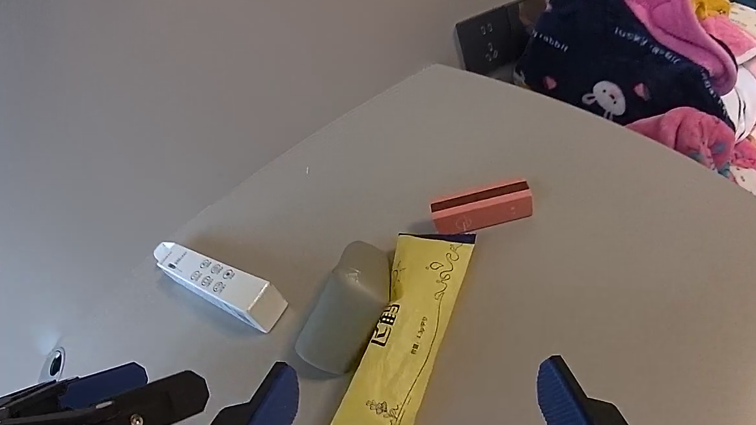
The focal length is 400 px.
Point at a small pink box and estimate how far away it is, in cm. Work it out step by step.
Pixel: (482, 213)
Opposite edges: (431, 222), (532, 195)
Span in pixels = √((532 − 431)² + (222 − 195)²) = 105 px
Real span ≈ 6.6 cm
Distance from the camera = focal length × real span / span in pixels = 400 × 6.6 / 105 = 25.1 cm
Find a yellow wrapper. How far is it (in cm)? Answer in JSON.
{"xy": [403, 353], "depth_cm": 18.9}
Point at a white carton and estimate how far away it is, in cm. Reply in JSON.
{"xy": [219, 286], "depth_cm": 25.0}
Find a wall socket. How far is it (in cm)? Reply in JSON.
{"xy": [491, 40], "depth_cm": 46.2}
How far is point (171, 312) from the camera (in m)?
0.290
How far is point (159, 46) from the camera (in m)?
0.263
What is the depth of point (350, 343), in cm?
20.1
